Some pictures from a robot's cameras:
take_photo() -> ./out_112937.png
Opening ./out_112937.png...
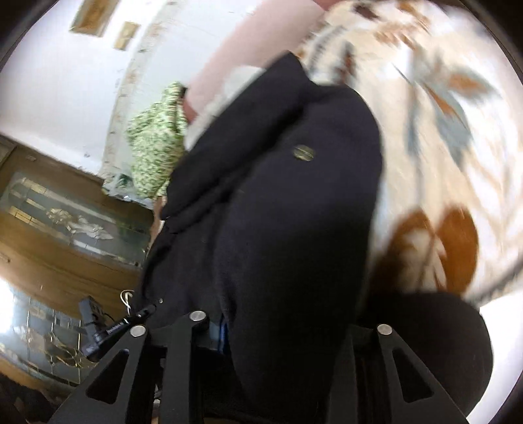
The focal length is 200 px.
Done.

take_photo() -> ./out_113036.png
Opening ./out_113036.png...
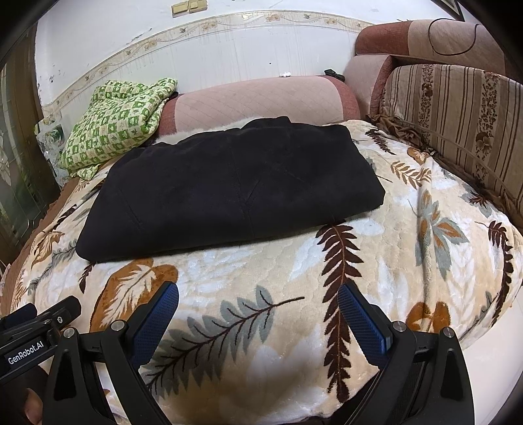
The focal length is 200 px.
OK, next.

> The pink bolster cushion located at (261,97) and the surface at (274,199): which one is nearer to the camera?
surface at (274,199)
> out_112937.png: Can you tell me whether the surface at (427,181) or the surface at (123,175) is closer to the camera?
surface at (427,181)
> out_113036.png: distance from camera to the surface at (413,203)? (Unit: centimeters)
26.6
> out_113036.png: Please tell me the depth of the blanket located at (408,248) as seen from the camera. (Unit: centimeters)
20.3
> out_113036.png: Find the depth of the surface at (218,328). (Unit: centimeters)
16.9
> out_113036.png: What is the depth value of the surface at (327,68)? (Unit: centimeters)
74.1
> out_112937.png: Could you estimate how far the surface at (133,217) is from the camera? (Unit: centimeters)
124.0
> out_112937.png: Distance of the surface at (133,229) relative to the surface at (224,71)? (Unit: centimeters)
116.8
